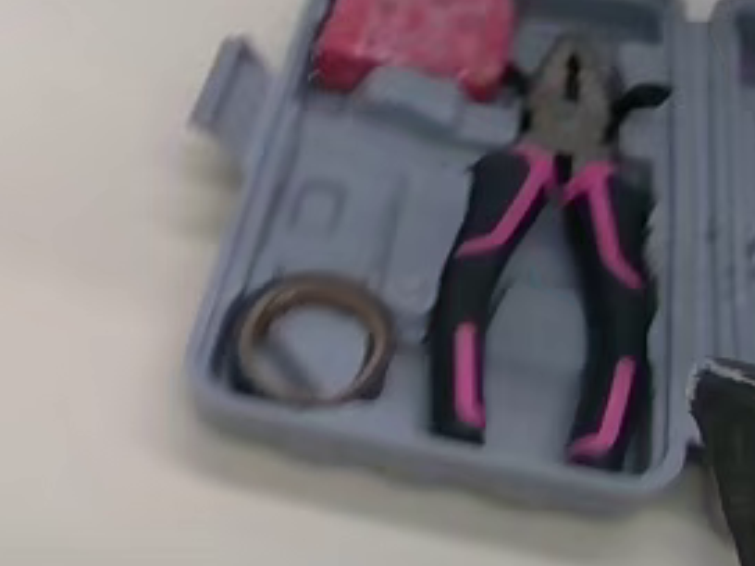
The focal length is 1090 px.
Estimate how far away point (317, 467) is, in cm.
26.8
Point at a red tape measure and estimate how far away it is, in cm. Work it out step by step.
Pixel: (409, 12)
Edges: (328, 14), (513, 28)
Apparent span = √((513 − 328)² + (28 − 14)²) = 186 px
Physical span ≈ 5.8 cm
Distance from the camera = focal length × physical span / apparent span = 1090 × 5.8 / 186 = 34.0 cm
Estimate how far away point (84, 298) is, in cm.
30.1
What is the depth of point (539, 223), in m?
0.309
